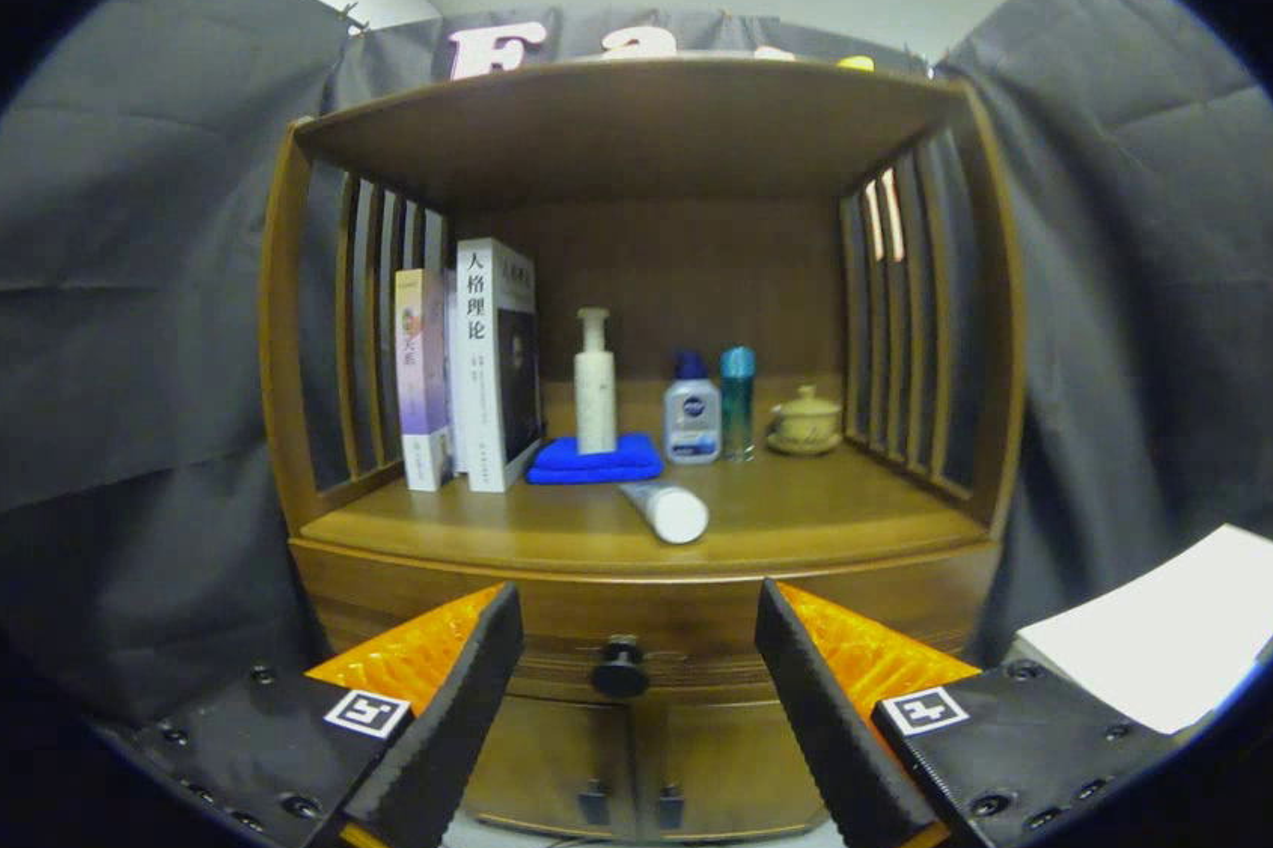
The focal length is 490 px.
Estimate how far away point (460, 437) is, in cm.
47.3
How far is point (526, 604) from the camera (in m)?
0.285
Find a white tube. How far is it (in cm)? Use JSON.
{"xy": [666, 502], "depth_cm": 32.6}
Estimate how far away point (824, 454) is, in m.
0.543
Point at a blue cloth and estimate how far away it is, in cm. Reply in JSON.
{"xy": [565, 469], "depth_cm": 47.3}
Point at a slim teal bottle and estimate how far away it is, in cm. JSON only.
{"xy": [738, 363], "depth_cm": 53.0}
